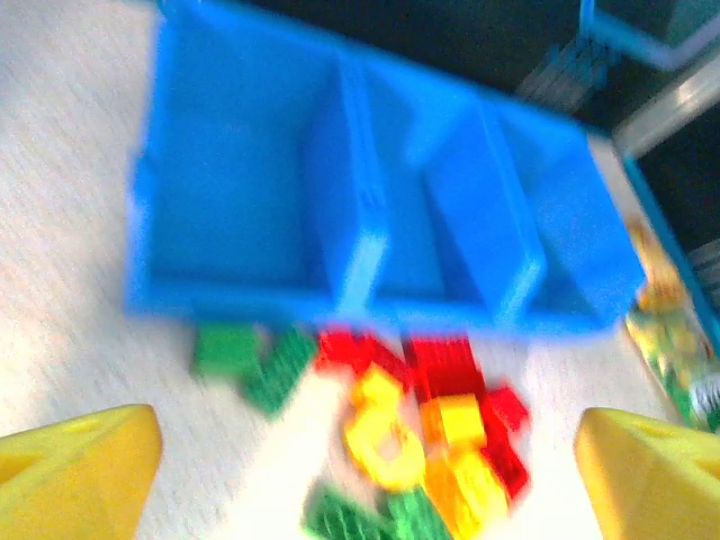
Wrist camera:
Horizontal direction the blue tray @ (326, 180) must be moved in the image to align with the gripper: right.
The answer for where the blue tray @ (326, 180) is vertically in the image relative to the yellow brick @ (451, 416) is up.
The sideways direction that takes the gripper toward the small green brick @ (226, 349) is left.
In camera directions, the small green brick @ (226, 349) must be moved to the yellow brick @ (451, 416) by 16.8 centimetres to the right, 6.5 centimetres down and 5.2 centimetres forward.
